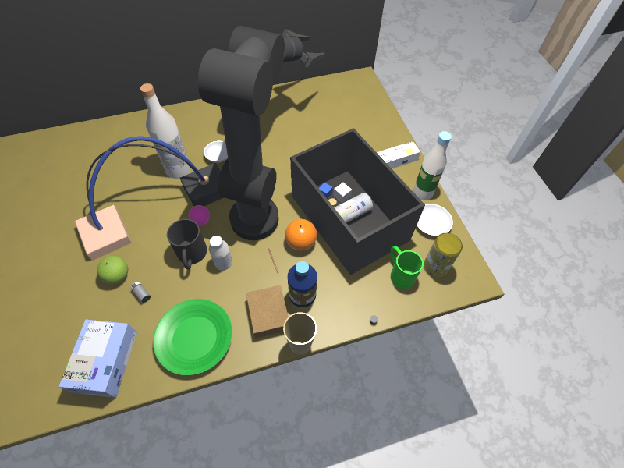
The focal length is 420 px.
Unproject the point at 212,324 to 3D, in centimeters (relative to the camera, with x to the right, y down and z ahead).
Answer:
(-24.2, 21.9, 102.1)

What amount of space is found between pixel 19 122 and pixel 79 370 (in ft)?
2.85

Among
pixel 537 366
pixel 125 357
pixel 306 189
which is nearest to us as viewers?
pixel 125 357

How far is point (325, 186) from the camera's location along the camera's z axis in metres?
1.21

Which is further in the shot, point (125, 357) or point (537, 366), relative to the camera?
point (537, 366)

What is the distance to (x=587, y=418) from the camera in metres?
1.73

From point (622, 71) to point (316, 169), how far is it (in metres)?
1.52

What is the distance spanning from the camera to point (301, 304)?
3.398 feet

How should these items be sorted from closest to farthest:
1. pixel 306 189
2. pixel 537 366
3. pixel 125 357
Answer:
pixel 125 357 < pixel 306 189 < pixel 537 366

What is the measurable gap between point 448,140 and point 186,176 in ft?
2.36

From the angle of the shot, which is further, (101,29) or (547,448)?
(547,448)

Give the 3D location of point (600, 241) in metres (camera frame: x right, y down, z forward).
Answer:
(1.492, 0.038, 2.178)

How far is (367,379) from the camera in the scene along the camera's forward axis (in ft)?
5.91

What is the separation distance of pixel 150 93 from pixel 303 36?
49.7 cm

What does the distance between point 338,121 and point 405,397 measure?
1163mm

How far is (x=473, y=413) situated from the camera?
5.689 feet

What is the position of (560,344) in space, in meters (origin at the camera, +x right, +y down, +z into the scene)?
(1.117, 0.496, 1.891)

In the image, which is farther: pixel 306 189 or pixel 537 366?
pixel 537 366

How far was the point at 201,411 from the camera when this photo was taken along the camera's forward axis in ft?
5.66

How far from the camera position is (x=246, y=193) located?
99.4 cm

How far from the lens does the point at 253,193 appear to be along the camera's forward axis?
0.99m

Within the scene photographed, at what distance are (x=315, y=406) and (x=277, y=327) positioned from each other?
35.85 inches

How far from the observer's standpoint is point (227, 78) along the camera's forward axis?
767mm
